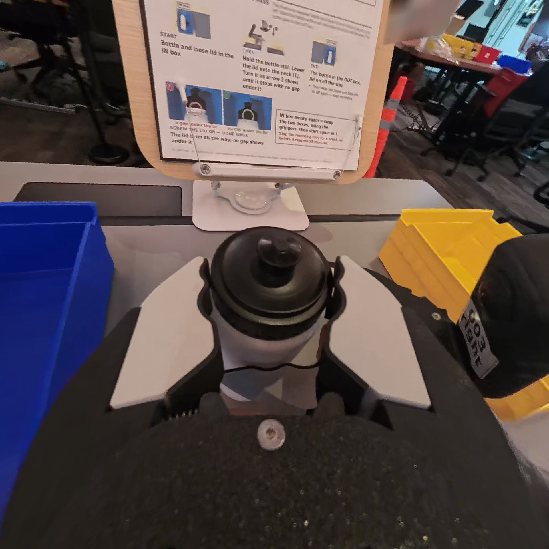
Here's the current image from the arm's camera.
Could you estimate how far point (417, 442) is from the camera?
about 5 centimetres
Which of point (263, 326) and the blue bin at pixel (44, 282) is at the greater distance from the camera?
the blue bin at pixel (44, 282)
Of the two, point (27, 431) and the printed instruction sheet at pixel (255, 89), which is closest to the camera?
point (27, 431)
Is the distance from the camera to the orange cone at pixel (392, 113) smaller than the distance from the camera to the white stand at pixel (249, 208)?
no
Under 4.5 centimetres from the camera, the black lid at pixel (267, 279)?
no
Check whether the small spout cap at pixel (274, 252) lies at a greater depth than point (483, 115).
no
